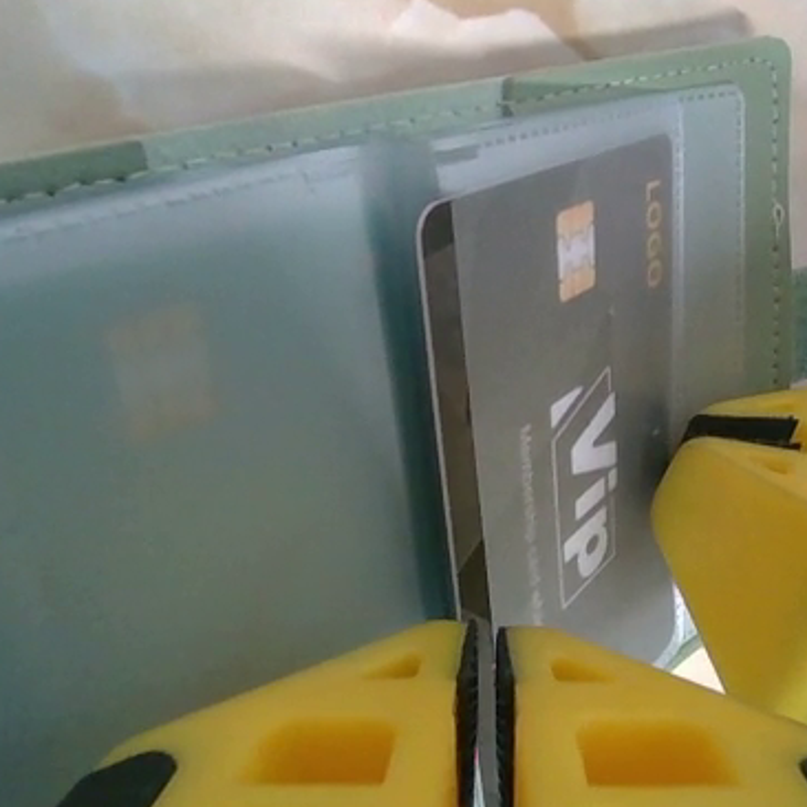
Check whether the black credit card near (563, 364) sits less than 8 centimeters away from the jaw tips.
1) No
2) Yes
2
